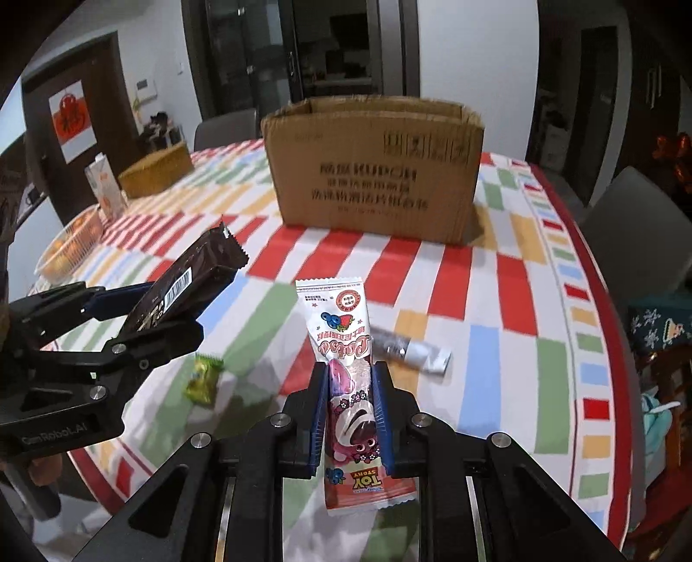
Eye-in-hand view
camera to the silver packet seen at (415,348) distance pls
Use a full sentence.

Seen from the camera, the silver packet seen at (415,348) lies at a depth of 19.7 cm.

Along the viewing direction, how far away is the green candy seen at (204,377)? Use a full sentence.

The green candy seen at (204,377) lies at roughly 19.3 cm from the camera.

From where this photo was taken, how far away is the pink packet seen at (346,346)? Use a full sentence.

The depth at the pink packet seen at (346,346) is 12.6 cm.

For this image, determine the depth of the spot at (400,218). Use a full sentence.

The spot at (400,218) sits 28.7 cm from the camera.

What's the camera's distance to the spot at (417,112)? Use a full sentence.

The spot at (417,112) is at a depth of 29.4 cm.

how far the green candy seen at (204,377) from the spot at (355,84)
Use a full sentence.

Going straight from the green candy seen at (204,377) to the spot at (355,84) covers 351.6 cm.

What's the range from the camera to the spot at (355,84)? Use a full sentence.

The camera is separated from the spot at (355,84) by 247.9 cm.

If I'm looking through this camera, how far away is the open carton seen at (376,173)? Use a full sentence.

Measured from the camera, the open carton seen at (376,173) is 25.0 cm away.

